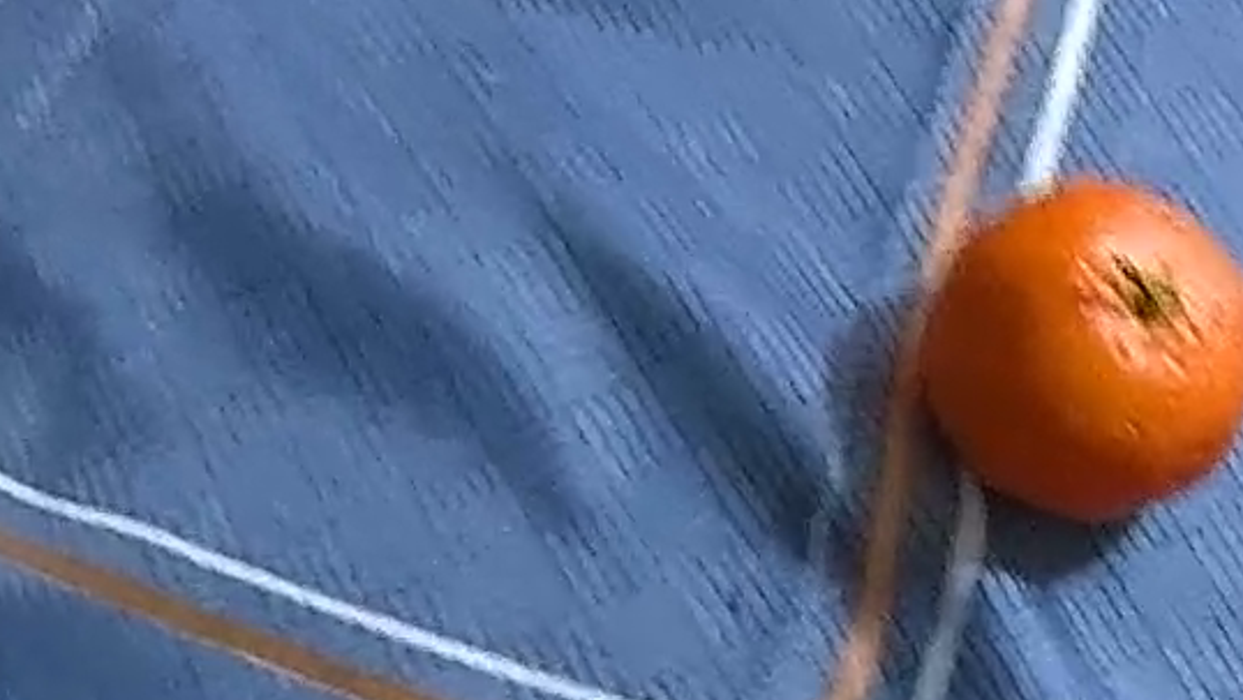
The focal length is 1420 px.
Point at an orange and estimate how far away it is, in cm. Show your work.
Position in the image: (1087, 361)
Opposite edges: (1018, 500), (1167, 202)
Size in pixels = sqrt((1167 - 1018)^2 + (500 - 202)^2) = 333 px
Real size: about 3.9 cm
Distance = focal length * real size / size in pixels = 1420 * 3.9 / 333 = 16.6 cm
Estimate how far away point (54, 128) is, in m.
0.179
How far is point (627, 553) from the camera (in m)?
0.168
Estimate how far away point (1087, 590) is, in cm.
17.2
